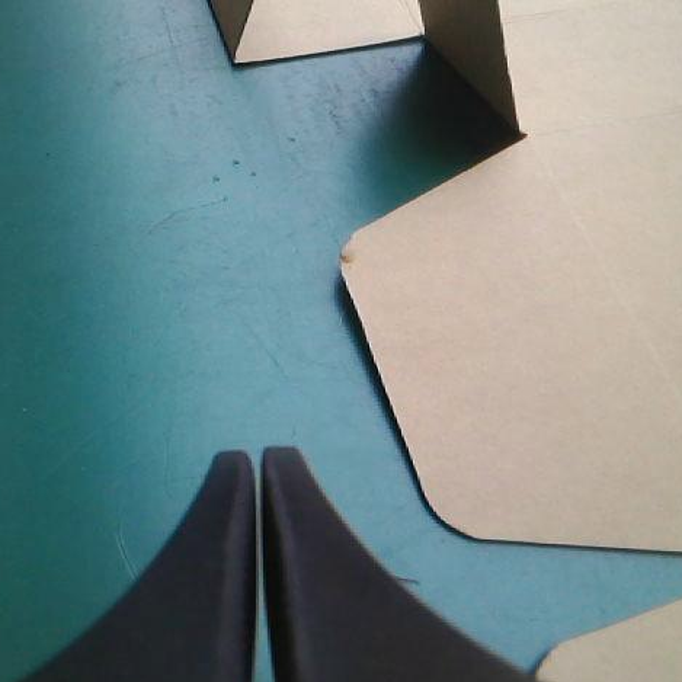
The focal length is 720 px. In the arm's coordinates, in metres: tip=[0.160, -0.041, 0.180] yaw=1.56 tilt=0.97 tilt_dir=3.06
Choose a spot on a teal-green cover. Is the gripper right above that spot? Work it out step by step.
Teal-green cover: pixel (9, 291)
Going straight down, the gripper lands at: (223, 643)
Error right in the picture ≈ -0.085 m
Error up in the picture ≈ 0.132 m
Picture right, in the arm's axes = (cos(yaw), sin(yaw)) = (cos(1.56), sin(1.56)) = (0.011, 1.000)
Picture up, in the arm's axes = (-sin(yaw), cos(yaw)) = (-1.000, 0.011)
Move = error right × picture right + error up × picture up = -0.085 × (0.011, 1.000) + 0.132 × (-1.000, 0.011) = (-0.133, -0.084) m
Target = tip + move = (0.160, -0.041) + (-0.133, -0.084) = (0.027, -0.125) m
Length of the move = √((-0.133)² + (-0.084)²) = 0.157 m
Lined up (within 0.02 m)? 0.157 ≥ 0.02, so no
